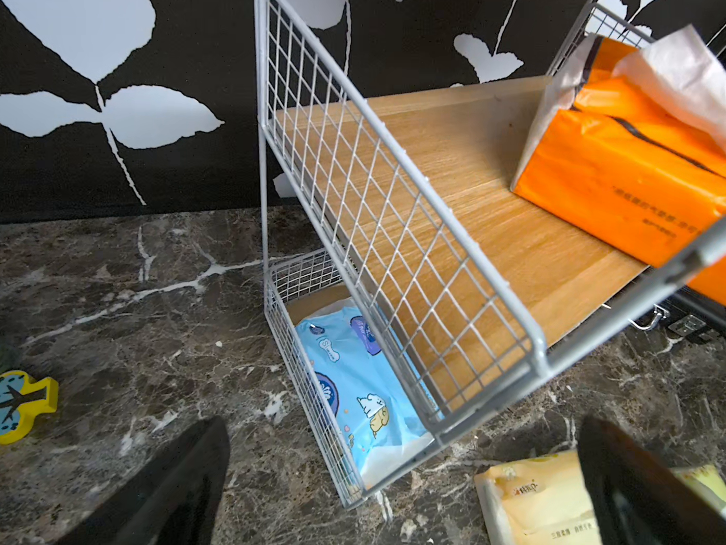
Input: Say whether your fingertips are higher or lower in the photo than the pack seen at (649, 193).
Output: lower
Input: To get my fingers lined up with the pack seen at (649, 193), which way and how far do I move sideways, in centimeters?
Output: 13.1 centimeters right
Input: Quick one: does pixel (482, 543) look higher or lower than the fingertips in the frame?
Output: lower
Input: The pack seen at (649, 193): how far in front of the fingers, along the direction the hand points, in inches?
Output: 4.7 inches
